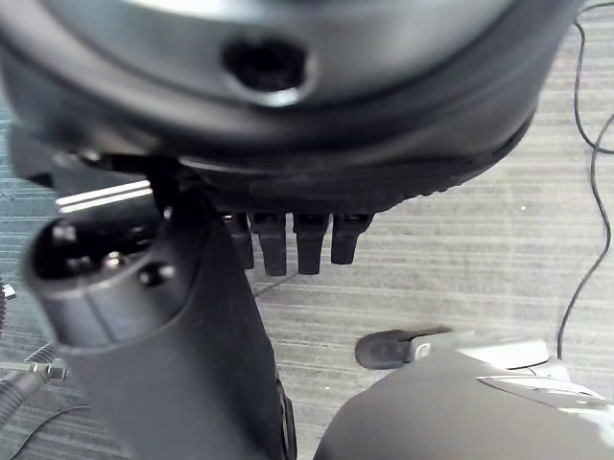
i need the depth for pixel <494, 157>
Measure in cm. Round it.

7 centimetres.

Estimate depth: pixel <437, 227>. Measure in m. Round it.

0.51 metres.

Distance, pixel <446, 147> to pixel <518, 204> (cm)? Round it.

55 centimetres.

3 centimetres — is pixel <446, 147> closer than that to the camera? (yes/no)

No.

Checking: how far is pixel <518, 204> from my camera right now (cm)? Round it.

49 centimetres.

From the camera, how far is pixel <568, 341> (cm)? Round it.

46 centimetres.

